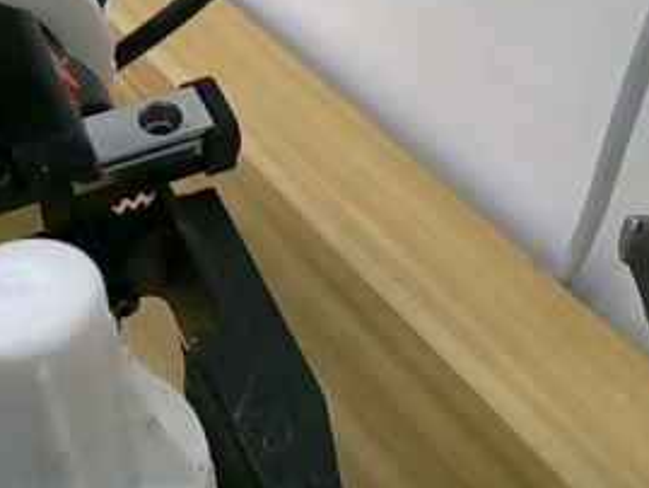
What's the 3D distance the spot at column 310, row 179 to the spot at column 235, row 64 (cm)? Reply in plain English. The distance of the spot at column 310, row 179 from the spot at column 235, row 64 is about 8.0 centimetres.
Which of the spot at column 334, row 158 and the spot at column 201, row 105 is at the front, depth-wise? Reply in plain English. Of the spot at column 334, row 158 and the spot at column 201, row 105, the camera is closer to the spot at column 201, row 105.
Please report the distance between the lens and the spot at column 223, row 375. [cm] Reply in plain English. In this image, the depth of the spot at column 223, row 375 is roughly 12.0 centimetres.
